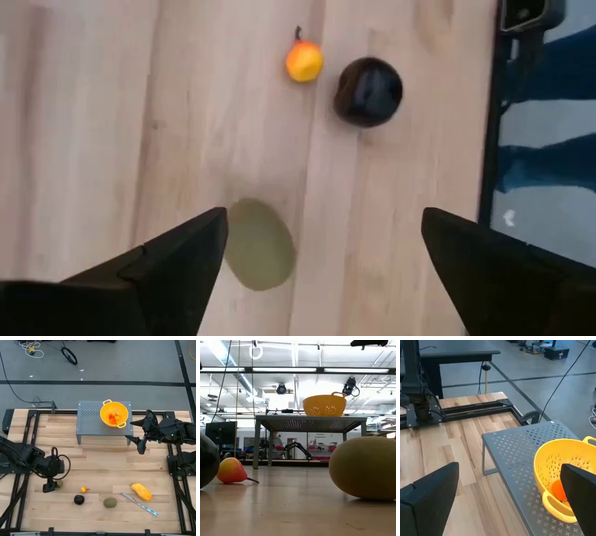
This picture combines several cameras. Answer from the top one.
Operator: Give the end-effector-frame move to the olive-green oval fruit seen at (259, 243), all three parts.
Robot: 1.6 inches left / 2.7 inches down / 3.6 inches forward
